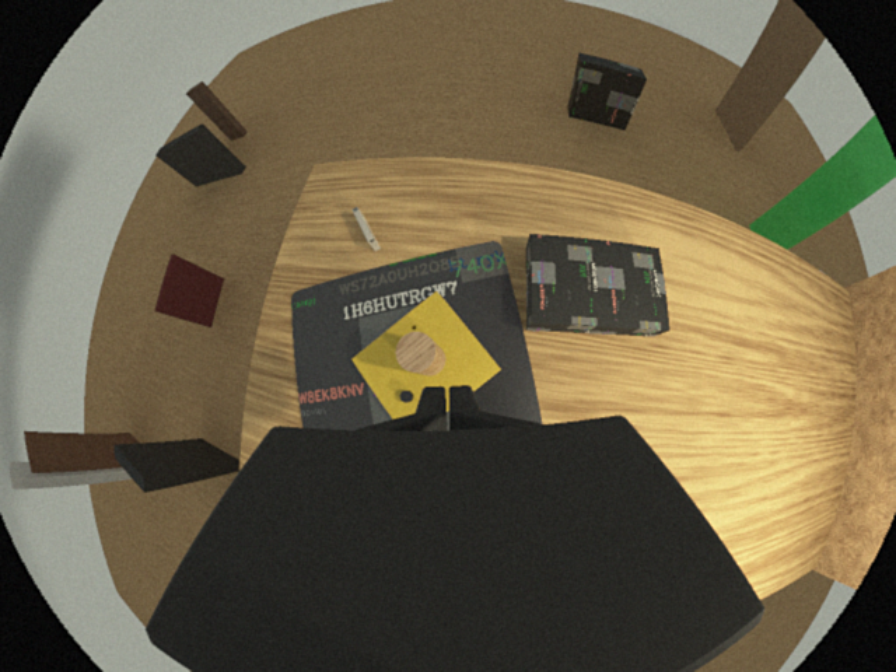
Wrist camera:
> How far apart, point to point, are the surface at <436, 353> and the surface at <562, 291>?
138 millimetres
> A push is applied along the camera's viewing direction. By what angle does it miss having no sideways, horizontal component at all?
12°
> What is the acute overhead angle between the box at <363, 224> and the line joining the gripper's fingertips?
63°
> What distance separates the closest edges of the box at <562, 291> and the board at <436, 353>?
48 millimetres
